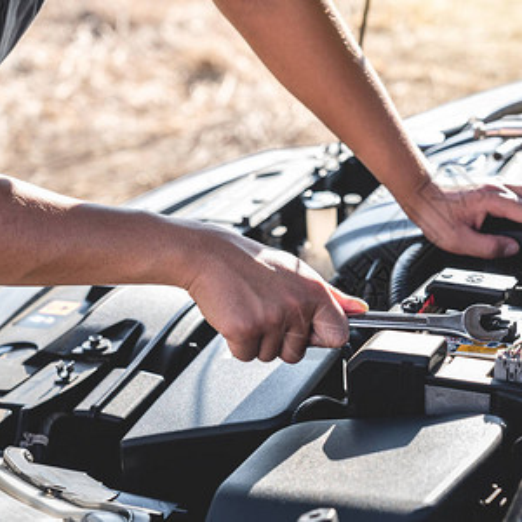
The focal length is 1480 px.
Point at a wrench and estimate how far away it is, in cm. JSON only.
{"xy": [439, 322], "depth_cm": 129.4}
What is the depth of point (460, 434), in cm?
115.0
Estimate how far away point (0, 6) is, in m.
1.317
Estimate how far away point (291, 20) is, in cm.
149.9
